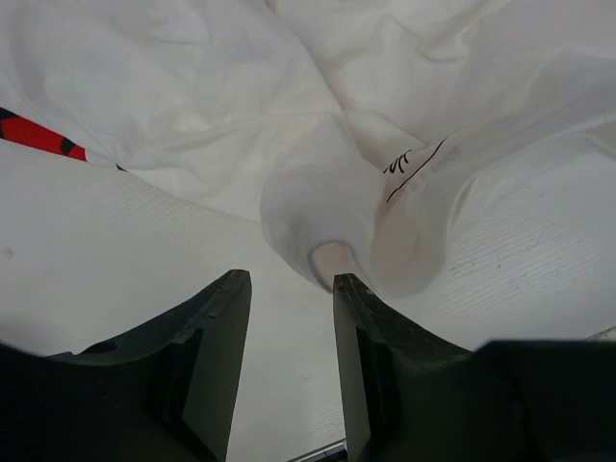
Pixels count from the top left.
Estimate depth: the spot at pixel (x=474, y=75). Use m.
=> 0.23 m from the camera.
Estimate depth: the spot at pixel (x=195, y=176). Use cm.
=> 21 cm or so.
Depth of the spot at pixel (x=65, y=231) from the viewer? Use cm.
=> Estimated at 26 cm.
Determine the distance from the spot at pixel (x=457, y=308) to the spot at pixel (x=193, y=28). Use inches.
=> About 10 in.
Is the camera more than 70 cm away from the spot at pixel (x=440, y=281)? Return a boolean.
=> false
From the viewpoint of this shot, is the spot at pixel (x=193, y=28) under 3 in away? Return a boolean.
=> false
